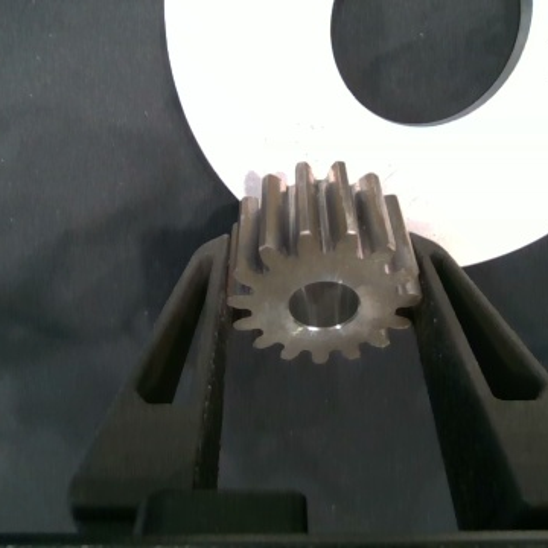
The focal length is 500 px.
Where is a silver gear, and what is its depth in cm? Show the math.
Position in the image: (326, 268)
Opposite edges: (232, 263), (414, 263)
Span in pixels = 414 - 232 = 182 px
True span ~ 3.7 cm
Distance = focal length * true span / span in pixels = 500 * 3.7 / 182 = 10.2 cm
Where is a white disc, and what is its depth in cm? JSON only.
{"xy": [495, 172], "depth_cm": 13.9}
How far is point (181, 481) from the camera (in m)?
0.064
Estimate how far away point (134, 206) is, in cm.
15.7
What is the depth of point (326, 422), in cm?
18.5
